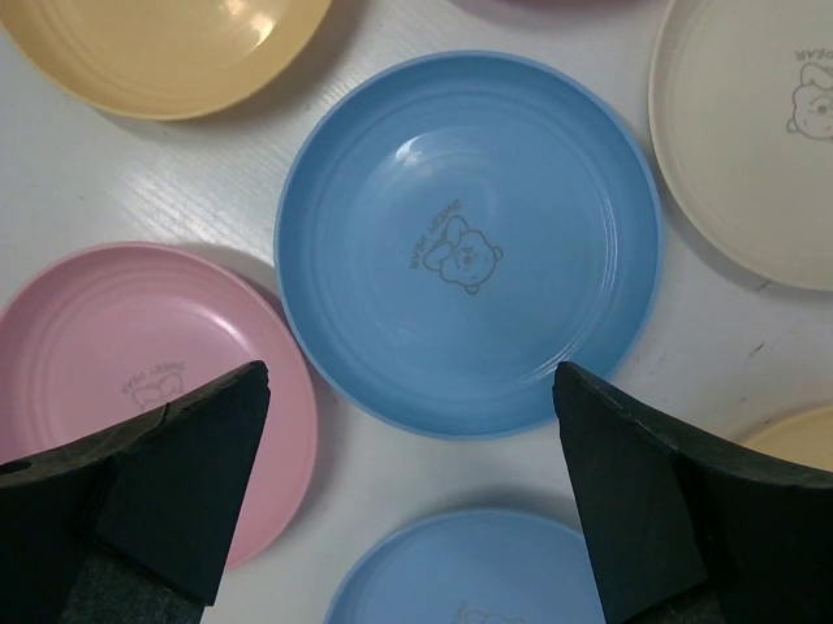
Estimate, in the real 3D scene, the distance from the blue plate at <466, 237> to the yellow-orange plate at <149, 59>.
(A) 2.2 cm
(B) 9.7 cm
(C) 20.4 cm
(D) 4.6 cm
(C) 20.4 cm
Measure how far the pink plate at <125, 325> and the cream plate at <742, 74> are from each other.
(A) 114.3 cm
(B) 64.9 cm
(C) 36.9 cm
(C) 36.9 cm
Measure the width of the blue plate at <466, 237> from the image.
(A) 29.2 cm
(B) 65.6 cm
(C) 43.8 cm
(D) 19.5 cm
(D) 19.5 cm
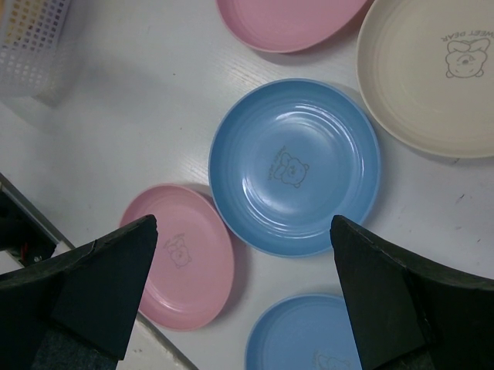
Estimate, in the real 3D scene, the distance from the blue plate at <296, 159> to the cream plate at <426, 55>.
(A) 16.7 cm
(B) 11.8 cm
(A) 16.7 cm
